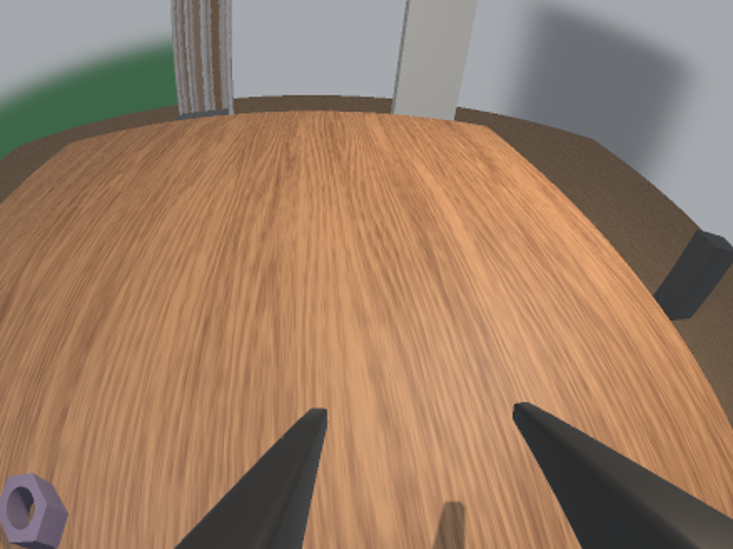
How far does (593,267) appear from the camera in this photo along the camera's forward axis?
267mm

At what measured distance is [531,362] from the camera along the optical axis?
183mm

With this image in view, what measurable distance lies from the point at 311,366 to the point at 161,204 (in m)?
0.223

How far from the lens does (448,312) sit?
208 mm

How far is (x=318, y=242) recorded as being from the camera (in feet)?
0.816

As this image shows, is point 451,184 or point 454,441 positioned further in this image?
point 451,184

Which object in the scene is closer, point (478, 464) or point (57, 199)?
point (478, 464)

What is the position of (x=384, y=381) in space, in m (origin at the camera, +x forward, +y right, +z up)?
(0.168, 0.009, -0.053)

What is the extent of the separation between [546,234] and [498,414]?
20.4 centimetres

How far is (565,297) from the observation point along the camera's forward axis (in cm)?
23.1

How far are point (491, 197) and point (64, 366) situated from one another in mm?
380

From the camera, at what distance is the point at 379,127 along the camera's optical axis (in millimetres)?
471

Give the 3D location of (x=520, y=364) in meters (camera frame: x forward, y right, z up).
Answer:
(0.182, 0.088, -0.050)

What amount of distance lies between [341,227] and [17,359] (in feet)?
0.836

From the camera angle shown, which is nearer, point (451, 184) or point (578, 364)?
point (578, 364)

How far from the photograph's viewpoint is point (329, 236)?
25.6 centimetres

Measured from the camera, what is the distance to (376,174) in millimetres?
345
